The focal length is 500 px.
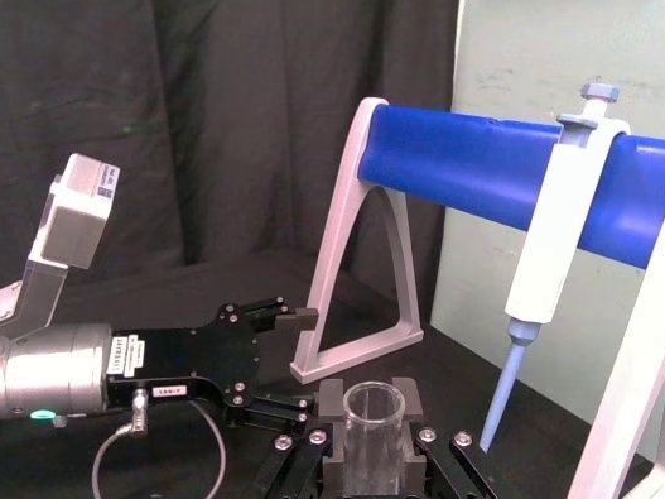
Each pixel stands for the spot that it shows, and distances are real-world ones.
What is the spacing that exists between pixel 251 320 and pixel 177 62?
0.46 meters

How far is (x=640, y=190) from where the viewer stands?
0.27 meters

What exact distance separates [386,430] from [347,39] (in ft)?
2.42

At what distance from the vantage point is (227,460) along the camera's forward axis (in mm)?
404

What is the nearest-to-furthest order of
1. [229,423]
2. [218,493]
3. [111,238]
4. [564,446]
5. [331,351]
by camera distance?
[229,423], [218,493], [564,446], [331,351], [111,238]

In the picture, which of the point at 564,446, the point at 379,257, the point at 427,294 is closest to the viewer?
the point at 564,446

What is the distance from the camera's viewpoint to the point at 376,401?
0.15m

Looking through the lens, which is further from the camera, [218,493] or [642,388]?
[218,493]

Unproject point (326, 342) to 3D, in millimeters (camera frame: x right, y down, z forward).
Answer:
(-7, 108, 582)

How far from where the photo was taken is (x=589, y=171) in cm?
26.8

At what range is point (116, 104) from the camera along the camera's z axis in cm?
64.1

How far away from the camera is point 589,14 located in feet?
2.19

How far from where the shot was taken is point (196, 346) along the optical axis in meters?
0.34

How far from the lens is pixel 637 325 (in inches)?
10.17

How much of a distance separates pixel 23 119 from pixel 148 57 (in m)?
0.17

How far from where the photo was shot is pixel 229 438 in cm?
42.5

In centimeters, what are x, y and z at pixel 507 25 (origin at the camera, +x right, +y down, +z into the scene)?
(27.8, -35.4, 77.6)

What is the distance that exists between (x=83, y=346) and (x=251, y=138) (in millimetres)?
516

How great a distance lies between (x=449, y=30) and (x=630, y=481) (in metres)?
0.71

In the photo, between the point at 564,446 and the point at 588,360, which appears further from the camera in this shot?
the point at 588,360

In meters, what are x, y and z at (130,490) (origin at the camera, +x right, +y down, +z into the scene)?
(-0.152, 0.181, 0.374)

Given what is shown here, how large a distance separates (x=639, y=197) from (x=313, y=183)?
24.03 inches
